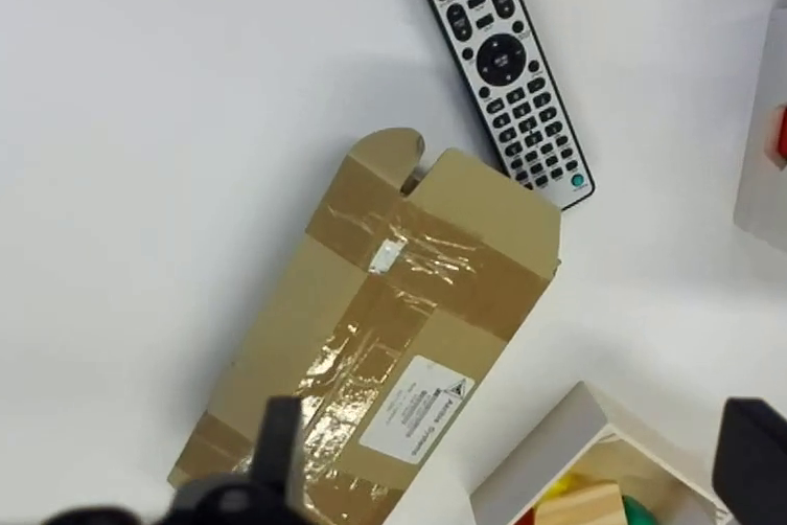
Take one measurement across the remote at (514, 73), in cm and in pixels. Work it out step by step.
Physical span ≈ 4.8 cm
Edges: (471, 92), (546, 60)
Span in pixels = √((546 − 471)² + (92 − 60)²) = 82 px
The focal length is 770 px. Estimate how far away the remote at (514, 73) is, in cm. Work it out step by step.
Depth = focal length × physical span / span in pixels = 770 × 4.8 / 82 = 45.1 cm
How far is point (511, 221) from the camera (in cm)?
47.2
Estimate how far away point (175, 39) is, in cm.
46.9
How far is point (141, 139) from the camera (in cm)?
49.1
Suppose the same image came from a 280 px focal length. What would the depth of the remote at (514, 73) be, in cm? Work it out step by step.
Depth = focal length × physical span / span in pixels = 280 × 4.8 / 82 = 16.4 cm
